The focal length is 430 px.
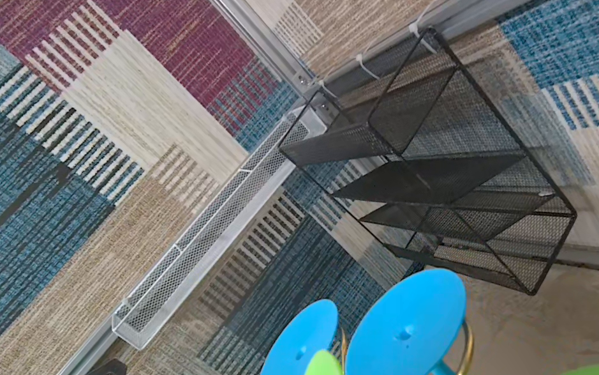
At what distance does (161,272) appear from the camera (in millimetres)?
735

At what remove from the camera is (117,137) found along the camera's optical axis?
0.753 meters

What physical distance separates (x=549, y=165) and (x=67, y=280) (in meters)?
0.733

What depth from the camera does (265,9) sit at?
2.515 ft

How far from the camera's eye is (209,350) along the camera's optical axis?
2.585 feet

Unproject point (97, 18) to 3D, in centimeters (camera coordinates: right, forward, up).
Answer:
(-30.5, 75.0, 23.7)

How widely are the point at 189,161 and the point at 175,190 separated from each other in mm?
53

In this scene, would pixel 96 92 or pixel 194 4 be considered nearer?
pixel 96 92

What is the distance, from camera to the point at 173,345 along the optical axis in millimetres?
770

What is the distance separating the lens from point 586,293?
1.702ft

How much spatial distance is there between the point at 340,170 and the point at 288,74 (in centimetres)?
19.6

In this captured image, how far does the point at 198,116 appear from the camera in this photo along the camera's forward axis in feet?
2.604

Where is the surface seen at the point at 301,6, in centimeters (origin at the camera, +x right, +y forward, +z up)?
(0.9, 67.3, 24.4)

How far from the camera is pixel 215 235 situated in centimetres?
72.9

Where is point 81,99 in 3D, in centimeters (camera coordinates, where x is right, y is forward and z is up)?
(-33.0, 73.8, 12.0)

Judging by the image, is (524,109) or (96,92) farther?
(96,92)

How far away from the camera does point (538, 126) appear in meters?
0.506

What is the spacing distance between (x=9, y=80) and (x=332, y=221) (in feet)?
1.803

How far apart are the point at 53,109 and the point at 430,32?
57.4cm

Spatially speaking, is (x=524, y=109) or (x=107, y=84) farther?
(x=107, y=84)

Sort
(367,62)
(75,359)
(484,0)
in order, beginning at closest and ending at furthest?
(484,0), (367,62), (75,359)

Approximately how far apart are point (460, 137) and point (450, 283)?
473mm

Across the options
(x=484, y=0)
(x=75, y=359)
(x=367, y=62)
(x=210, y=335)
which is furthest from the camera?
(x=210, y=335)
